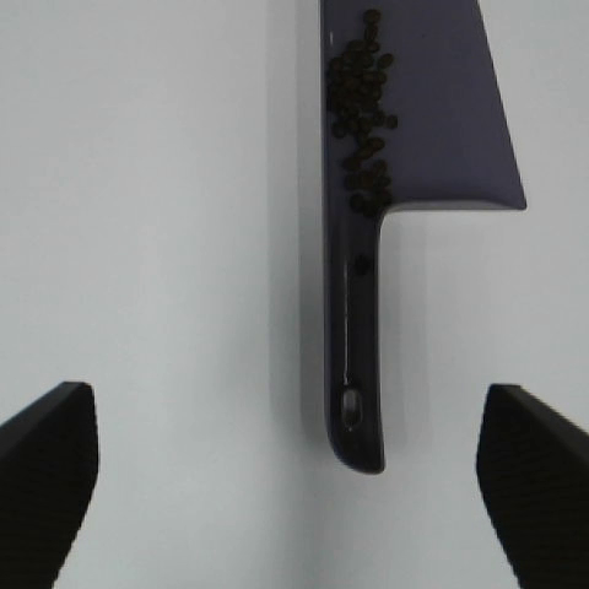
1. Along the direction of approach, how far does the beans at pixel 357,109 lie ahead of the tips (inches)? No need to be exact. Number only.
11
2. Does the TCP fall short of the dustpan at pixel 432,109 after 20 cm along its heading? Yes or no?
Yes
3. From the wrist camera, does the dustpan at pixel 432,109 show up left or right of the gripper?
right
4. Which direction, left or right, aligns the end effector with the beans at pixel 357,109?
right
